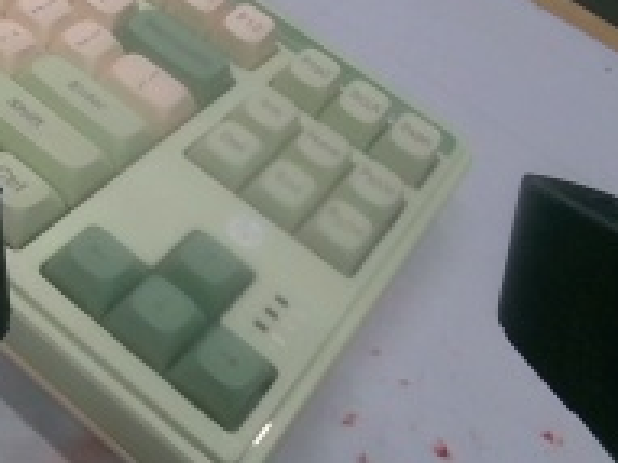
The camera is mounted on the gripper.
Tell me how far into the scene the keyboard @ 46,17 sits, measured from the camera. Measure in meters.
0.200 meters.
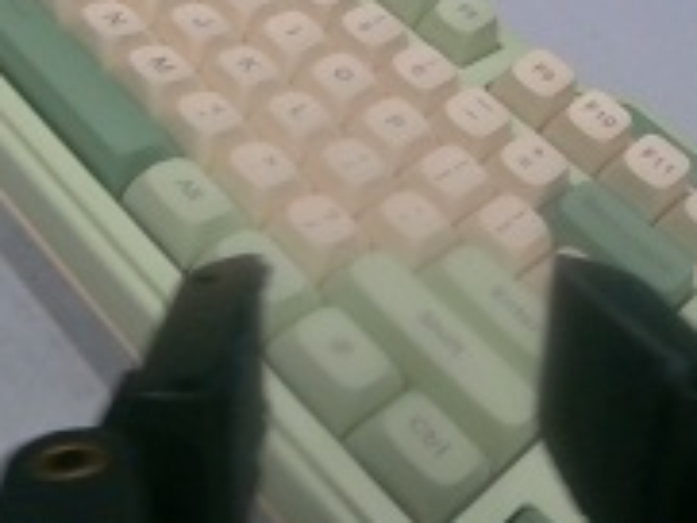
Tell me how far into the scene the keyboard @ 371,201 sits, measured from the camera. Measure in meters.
0.189 meters.
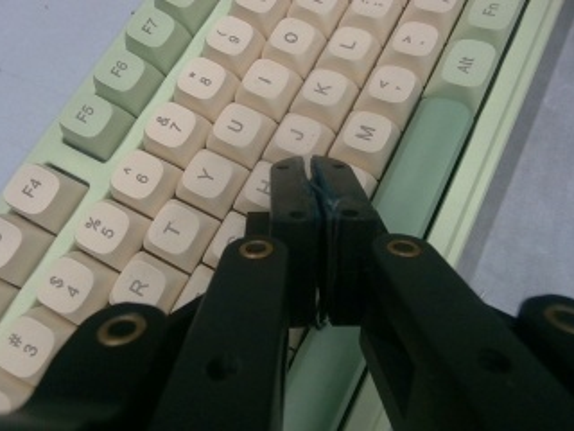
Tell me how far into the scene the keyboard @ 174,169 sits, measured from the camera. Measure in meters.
0.122 meters.
